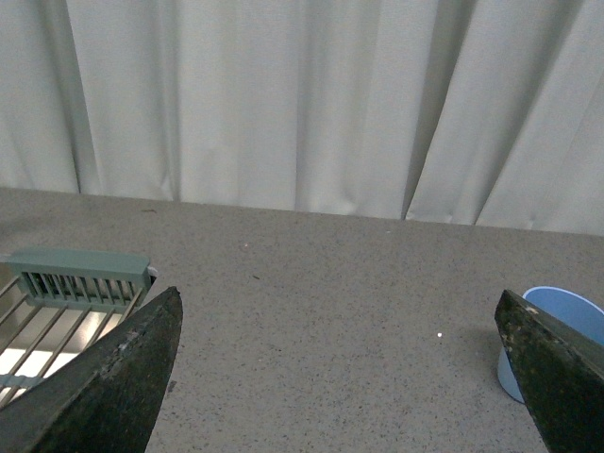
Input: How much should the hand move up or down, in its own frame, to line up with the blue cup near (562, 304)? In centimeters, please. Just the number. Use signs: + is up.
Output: -17.6
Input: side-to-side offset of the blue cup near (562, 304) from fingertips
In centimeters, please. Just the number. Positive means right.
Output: 25.0
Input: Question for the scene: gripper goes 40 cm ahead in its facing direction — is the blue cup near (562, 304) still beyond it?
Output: no
